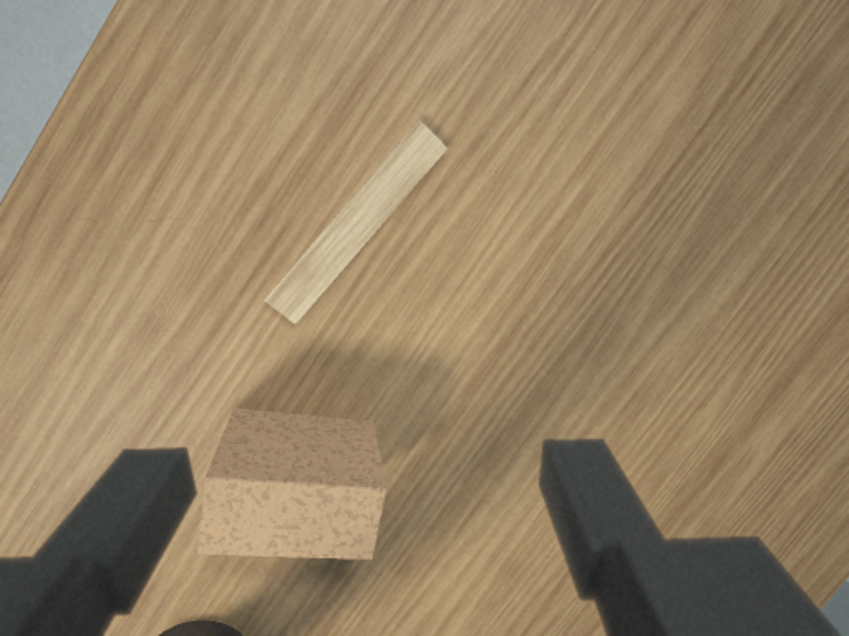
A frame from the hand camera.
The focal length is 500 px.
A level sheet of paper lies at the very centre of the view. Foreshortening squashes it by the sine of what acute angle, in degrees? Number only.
71
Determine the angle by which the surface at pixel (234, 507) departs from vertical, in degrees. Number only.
90
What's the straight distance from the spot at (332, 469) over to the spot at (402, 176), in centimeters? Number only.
21
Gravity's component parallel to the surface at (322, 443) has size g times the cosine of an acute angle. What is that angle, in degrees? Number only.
0
